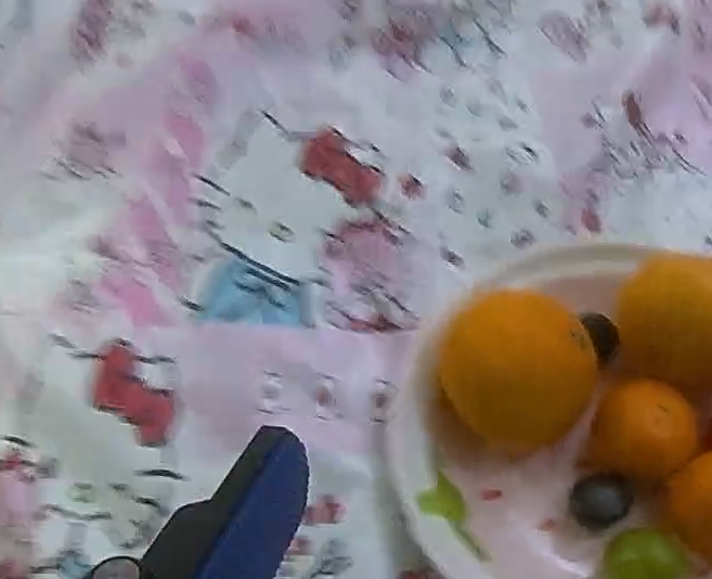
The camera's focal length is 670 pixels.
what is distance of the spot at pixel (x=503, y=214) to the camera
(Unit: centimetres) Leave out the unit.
32.0
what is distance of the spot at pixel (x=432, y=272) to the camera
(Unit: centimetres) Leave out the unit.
31.0
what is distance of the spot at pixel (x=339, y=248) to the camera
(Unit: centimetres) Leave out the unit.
31.6
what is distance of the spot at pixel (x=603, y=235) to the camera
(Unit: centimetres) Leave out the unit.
32.2
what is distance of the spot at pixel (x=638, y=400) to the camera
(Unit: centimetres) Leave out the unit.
24.1
